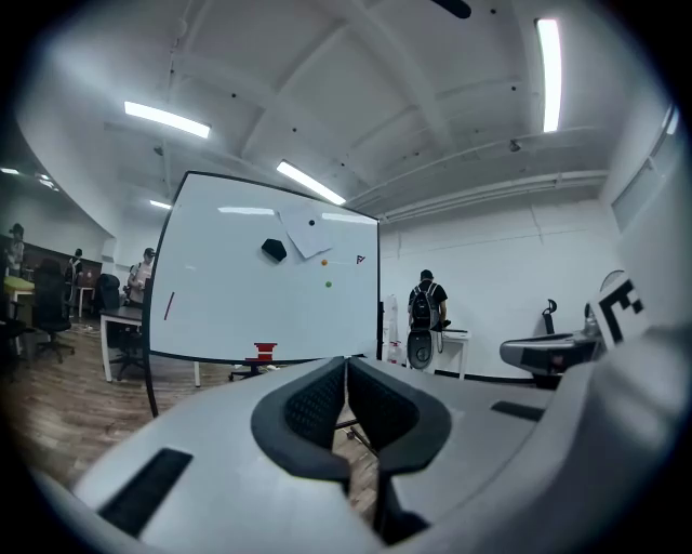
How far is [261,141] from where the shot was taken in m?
2.231

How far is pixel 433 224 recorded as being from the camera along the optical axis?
9.812 ft

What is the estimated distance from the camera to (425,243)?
119.28 inches

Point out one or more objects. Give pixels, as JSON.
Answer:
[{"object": "marker", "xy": [168, 305]}]

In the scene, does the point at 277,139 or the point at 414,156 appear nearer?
the point at 277,139

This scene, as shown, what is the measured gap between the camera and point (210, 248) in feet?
2.019

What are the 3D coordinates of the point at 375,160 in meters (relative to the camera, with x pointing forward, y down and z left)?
(2.817, -2.308, -0.575)

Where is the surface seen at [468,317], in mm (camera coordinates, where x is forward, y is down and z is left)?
(2278, 670, -2000)

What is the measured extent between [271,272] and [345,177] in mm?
3346

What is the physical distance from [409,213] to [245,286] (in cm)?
296.1

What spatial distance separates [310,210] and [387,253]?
2894mm

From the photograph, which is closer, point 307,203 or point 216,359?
point 216,359

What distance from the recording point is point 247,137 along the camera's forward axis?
6.912ft

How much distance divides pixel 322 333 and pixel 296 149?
3275mm

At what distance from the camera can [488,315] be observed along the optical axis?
2084 millimetres

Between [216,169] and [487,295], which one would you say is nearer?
[487,295]

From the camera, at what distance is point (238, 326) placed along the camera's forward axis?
63.5 cm

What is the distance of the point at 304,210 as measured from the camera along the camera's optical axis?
868mm
